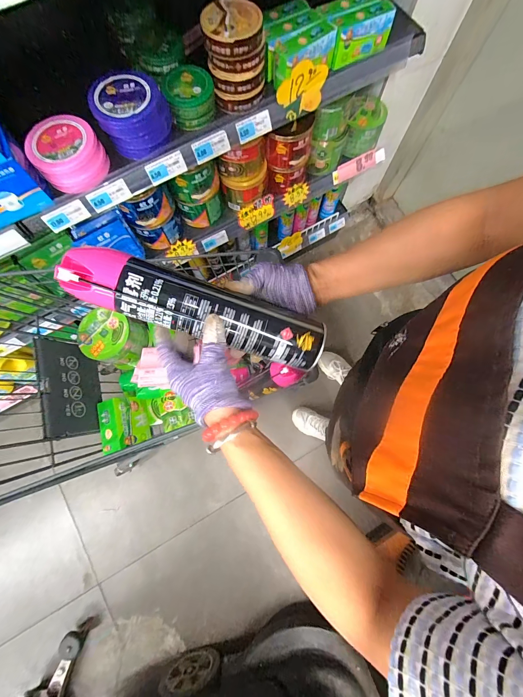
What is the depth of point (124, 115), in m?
0.522
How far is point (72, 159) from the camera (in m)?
0.535
